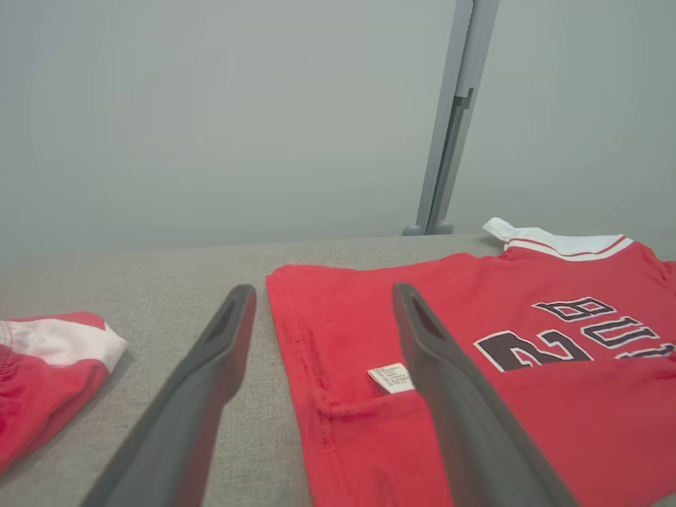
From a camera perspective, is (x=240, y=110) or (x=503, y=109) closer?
(x=240, y=110)

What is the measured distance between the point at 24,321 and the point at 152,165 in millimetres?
385

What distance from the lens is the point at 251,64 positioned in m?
0.493

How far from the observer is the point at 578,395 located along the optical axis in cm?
20.5

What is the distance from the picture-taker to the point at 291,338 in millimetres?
243

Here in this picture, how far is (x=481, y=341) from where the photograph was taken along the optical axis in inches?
10.03

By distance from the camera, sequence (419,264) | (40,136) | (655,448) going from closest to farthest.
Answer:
1. (655,448)
2. (419,264)
3. (40,136)

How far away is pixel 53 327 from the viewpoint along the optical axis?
0.211 meters

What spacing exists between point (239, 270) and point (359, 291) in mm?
125

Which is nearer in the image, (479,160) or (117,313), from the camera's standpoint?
(117,313)

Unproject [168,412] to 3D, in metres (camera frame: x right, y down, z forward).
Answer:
(-0.031, 0.030, 0.064)

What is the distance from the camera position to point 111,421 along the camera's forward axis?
19.4 centimetres

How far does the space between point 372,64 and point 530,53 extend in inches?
10.99

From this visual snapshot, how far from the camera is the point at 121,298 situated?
29.1 cm

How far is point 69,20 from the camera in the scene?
1.356 feet

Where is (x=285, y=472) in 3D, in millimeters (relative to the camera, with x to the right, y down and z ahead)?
(-26, 111, 177)

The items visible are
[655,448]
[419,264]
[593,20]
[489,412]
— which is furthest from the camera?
[593,20]

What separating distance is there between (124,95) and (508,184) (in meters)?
0.699

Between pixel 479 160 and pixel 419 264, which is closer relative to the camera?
pixel 419 264

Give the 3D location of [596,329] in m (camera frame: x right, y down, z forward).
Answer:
(0.197, 0.058, 0.267)

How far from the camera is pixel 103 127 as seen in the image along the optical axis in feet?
1.609

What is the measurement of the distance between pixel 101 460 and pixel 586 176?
90.1 centimetres

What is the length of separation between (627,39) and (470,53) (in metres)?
0.297
